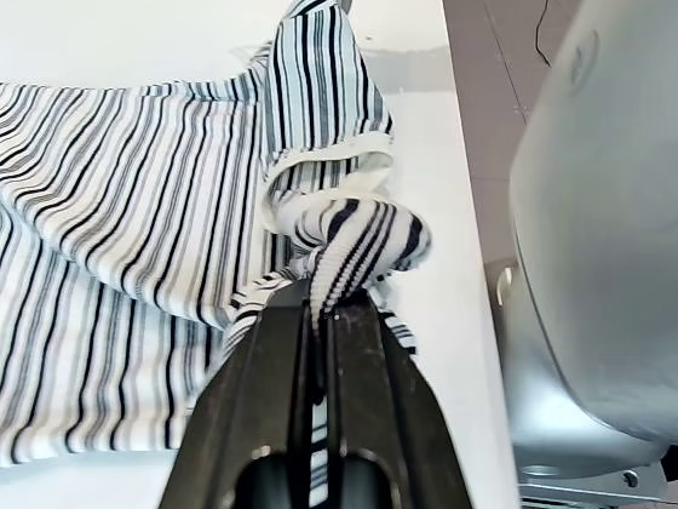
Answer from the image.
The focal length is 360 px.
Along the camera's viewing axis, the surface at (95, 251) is 19.3 centimeters out.
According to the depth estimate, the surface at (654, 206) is 10.7 centimeters from the camera.
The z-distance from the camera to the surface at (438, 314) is 20.3 centimeters.
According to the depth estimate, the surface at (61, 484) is 14.2 centimeters from the camera.
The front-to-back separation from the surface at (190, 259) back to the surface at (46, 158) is 4.3 centimeters.
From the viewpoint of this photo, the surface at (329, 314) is 7.4 centimeters away.
